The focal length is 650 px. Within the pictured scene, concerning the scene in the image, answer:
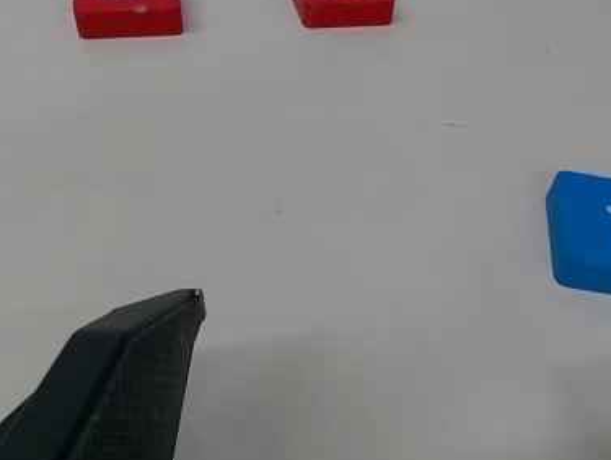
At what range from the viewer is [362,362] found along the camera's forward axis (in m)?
0.123

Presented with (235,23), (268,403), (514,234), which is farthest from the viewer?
(235,23)

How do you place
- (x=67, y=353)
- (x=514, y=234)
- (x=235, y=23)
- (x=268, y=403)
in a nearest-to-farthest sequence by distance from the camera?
(x=67, y=353) < (x=268, y=403) < (x=514, y=234) < (x=235, y=23)

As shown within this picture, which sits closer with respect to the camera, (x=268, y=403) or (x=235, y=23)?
(x=268, y=403)

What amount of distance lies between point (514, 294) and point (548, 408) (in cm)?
2.9

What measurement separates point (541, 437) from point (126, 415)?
0.078 meters

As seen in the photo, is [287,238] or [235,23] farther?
[235,23]

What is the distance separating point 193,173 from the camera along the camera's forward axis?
0.157 m

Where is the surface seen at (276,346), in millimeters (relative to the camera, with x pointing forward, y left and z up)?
(123, 5, -22)

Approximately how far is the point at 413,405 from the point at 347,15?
140mm

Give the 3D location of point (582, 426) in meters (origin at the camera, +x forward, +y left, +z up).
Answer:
(0.115, -0.052, -0.037)

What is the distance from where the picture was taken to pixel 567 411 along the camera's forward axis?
118mm

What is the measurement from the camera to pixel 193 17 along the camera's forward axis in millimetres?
205

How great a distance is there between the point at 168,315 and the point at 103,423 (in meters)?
0.022

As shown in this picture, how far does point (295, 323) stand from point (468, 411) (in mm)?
37

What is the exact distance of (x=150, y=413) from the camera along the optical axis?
79mm

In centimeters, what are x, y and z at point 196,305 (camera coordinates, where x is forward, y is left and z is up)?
(9.7, 1.6, -1.1)

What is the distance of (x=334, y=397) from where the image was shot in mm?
117

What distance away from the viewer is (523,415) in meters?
0.118

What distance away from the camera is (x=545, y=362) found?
127 mm

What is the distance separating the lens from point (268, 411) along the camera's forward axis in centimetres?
11.3

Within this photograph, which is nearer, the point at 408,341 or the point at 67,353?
the point at 67,353

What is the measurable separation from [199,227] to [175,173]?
1.9 cm
